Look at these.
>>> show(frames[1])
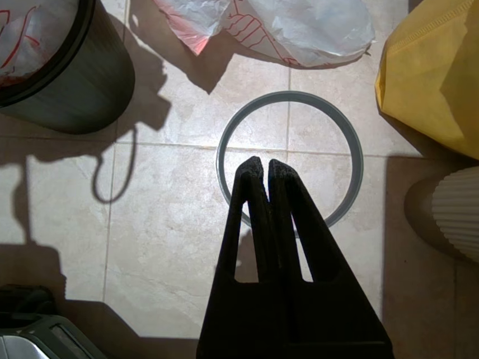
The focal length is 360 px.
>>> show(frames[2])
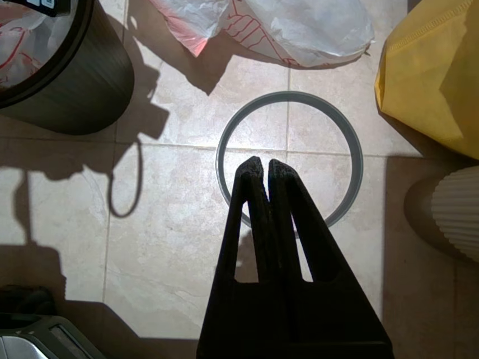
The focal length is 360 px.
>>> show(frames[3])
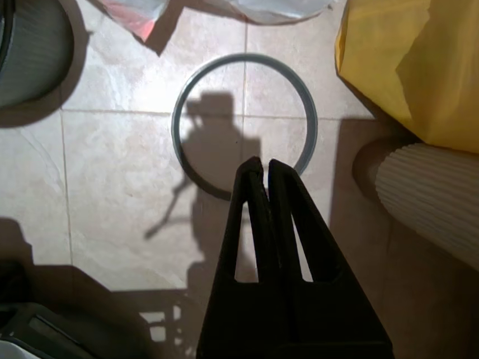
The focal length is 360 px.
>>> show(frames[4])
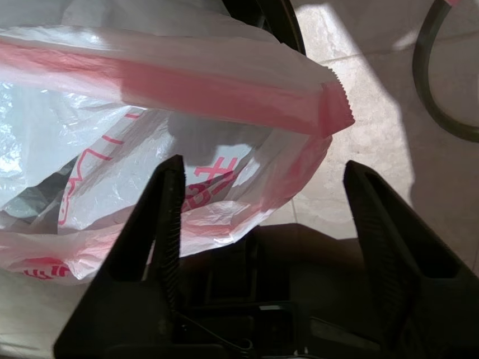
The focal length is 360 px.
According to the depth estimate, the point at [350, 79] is 45.9 cm from the camera.
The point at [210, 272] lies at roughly 57.1 cm from the camera.
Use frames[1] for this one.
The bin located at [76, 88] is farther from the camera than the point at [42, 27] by 9.0 cm.
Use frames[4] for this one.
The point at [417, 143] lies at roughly 50.8 cm from the camera.
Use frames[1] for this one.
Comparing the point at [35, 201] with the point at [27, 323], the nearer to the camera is the point at [27, 323].
